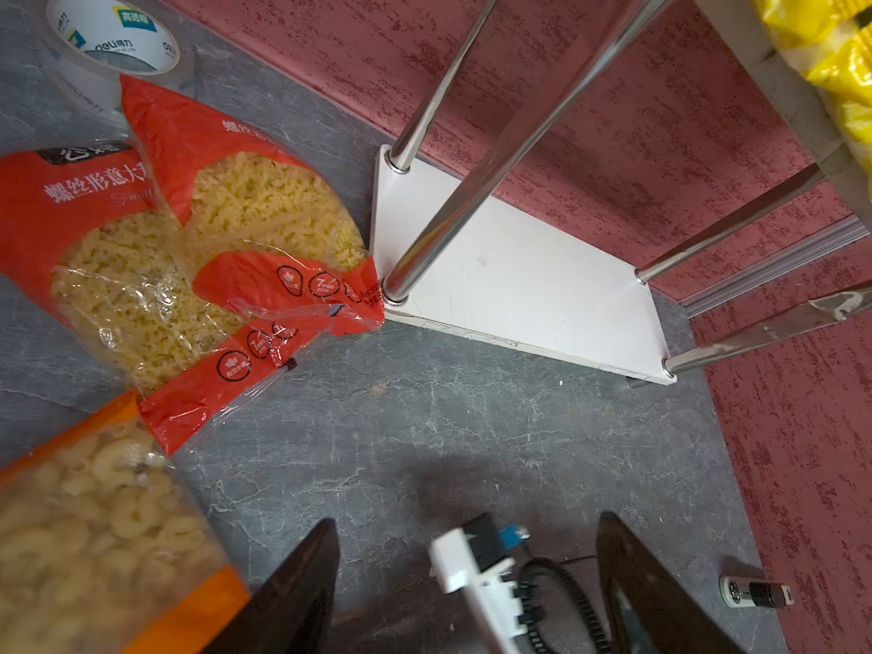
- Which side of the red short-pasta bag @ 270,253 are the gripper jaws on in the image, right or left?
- right
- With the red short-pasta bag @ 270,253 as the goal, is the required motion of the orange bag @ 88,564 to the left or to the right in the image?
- right
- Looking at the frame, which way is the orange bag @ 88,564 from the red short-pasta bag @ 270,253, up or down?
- down
